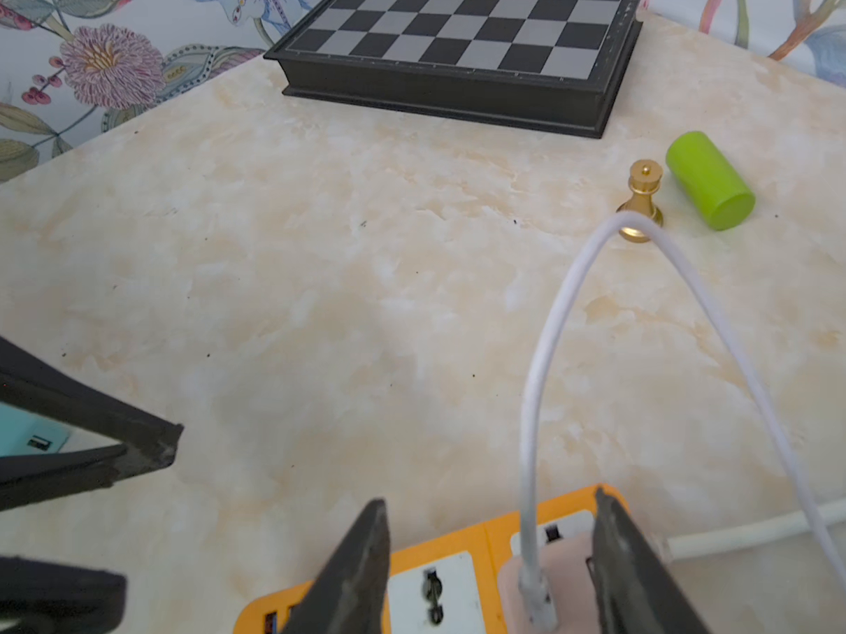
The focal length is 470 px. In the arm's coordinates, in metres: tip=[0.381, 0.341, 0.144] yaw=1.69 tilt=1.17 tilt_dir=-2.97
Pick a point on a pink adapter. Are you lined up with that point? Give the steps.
Pink adapter: at (551, 610)
Going straight down, the gripper lands at: (518, 578)
Gap right in the image ≈ 0.009 m
Gap up in the image ≈ -0.007 m
Image right, in the arm's axes = (cos(yaw), sin(yaw)) = (cos(1.69), sin(1.69)) = (-0.119, 0.993)
Image up, in the arm's axes = (-sin(yaw), cos(yaw)) = (-0.993, -0.119)
Move = gap right × image right + gap up × image up = 0.009 × (-0.119, 0.993) + (-0.007) × (-0.993, -0.119) = (0.006, 0.010) m
Target = tip + move = (0.381, 0.341) + (0.006, 0.010) = (0.387, 0.351) m
Distance to move = √(0.006² + 0.010²) = 0.012 m
Lined up (within 0.02 m)? 0.012 < 0.02, so yes
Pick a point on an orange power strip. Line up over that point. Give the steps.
Orange power strip: at (438, 610)
Going straight down, the gripper lands at: (518, 578)
Gap right in the image ≈ -0.032 m
Gap up in the image ≈ -0.002 m
Image right, in the arm's axes = (cos(yaw), sin(yaw)) = (cos(1.69), sin(1.69)) = (-0.119, 0.993)
Image up, in the arm's axes = (-sin(yaw), cos(yaw)) = (-0.993, -0.119)
Move = gap right × image right + gap up × image up = -0.032 × (-0.119, 0.993) + (-0.002) × (-0.993, -0.119) = (0.006, -0.032) m
Target = tip + move = (0.381, 0.341) + (0.006, -0.032) = (0.387, 0.309) m
Distance to move = √(0.006² + (-0.032)²) = 0.033 m
Lined up already (within 0.02 m)? 0.033 ≥ 0.02, so no
